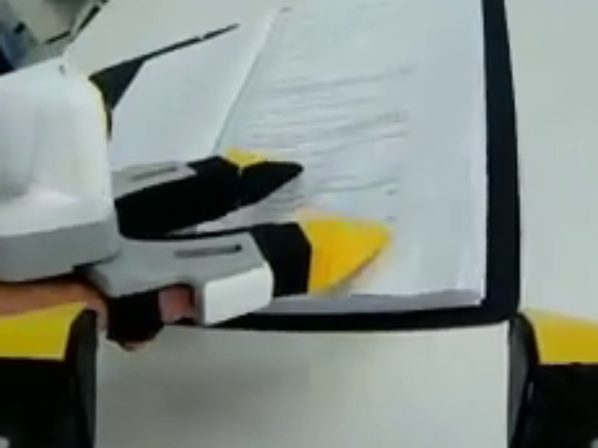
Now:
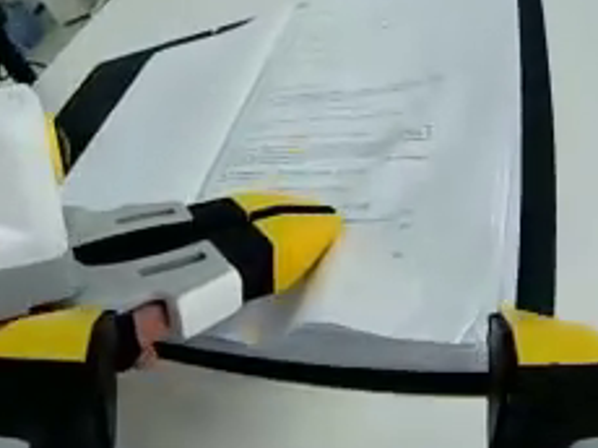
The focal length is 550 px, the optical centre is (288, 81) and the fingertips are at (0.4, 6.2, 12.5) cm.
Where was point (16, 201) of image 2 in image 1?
[72, 164]
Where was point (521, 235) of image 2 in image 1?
[488, 201]
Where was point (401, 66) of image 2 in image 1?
[378, 59]
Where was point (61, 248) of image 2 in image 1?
[107, 210]
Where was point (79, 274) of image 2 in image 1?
[117, 243]
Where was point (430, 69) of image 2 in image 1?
[404, 60]
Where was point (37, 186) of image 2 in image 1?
[91, 149]
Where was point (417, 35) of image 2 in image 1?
[392, 31]
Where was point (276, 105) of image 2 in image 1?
[266, 99]
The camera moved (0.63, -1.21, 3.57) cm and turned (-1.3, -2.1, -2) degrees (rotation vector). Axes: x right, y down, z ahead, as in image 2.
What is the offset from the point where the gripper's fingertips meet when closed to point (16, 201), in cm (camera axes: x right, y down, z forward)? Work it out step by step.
Match in image 1: (72, 164)
Lens distortion: too large to triangulate
Depth: about 15.8 cm
Right of the camera: about -8.7 cm
Down from the camera: about 3.9 cm
From the fingertips = (right, down, depth) - fingertips = (-8.7, 3.9, 15.8) - (0.4, 6.2, 12.5) = (-9.1, -2.3, 3.3) cm
Between the fingers? no
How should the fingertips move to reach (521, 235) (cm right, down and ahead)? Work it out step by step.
Match in image 1: (488, 201)
Lens distortion: too large to triangulate
Depth: about 20.9 cm
Right of the camera: about 9.7 cm
Down from the camera: about 6.4 cm
From the fingertips = (right, down, depth) - fingertips = (9.7, 6.4, 20.9) - (0.4, 6.2, 12.5) = (9.3, 0.2, 8.4) cm
Between the fingers? no
